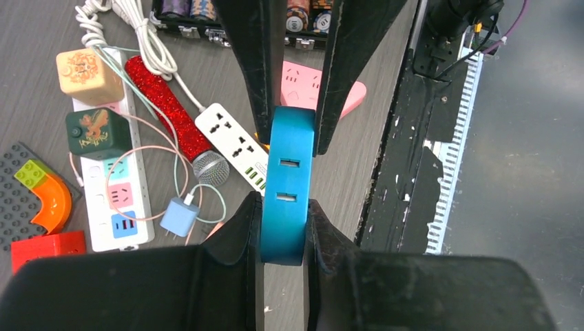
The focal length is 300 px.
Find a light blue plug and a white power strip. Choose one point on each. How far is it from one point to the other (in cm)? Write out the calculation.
Light blue plug: pixel (181, 214), depth ≈ 42.6 cm
White power strip: pixel (230, 138), depth ≈ 44.5 cm
Gap in the image plane ≈ 12.9 cm
Depth gap = 44.5 - 42.6 = 1.9 cm
Straight-line distance = sqrt(gap in the image plane^2 + depth gap^2) = sqrt(12.9^2 + 1.9^2) = 13.0 cm
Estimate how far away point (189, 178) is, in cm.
46.3
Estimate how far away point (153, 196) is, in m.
0.457
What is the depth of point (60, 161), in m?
0.457
